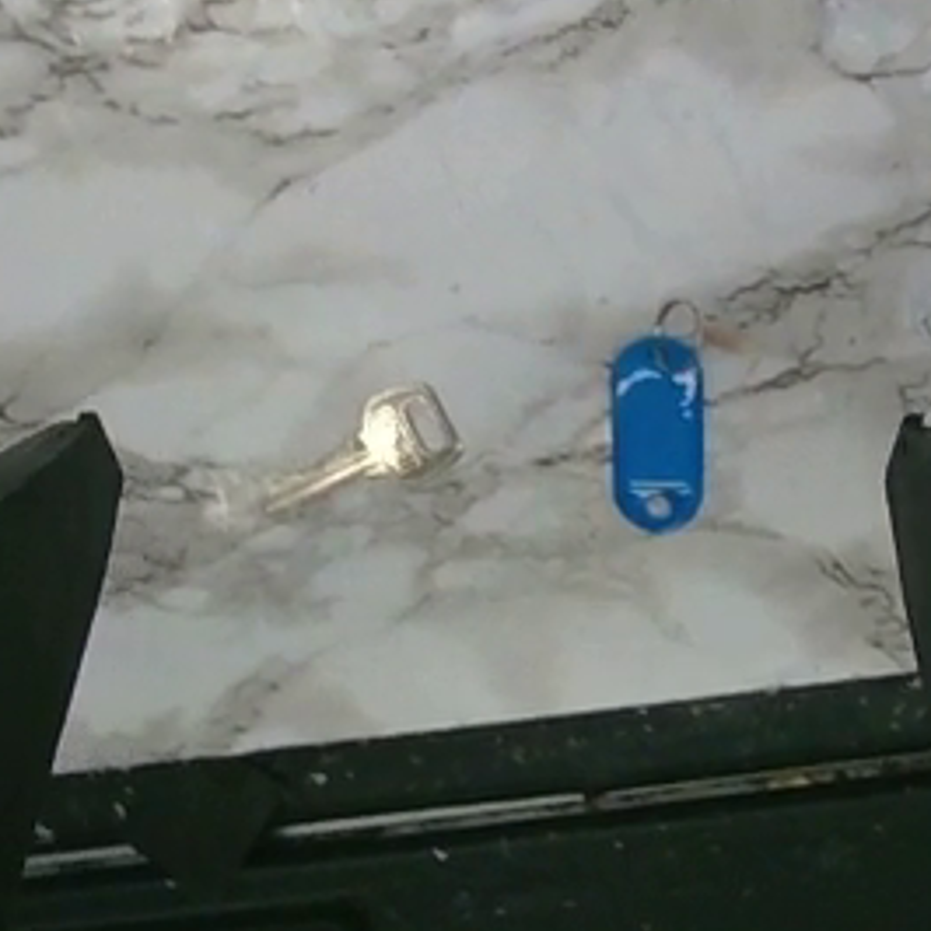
Input: Suppose a detector swapped the horizontal pixel positions of the blue tag at (652,428) and the small pale metal key at (386,446), with x growing rightward. Would the x-value it gives the small pale metal key at (386,446) be too large or too small?
Output: Too large
Input: Counting sideways only, which of the small pale metal key at (386,446) or the blue tag at (652,428) sits farther from the right side of the frame?
Output: The small pale metal key
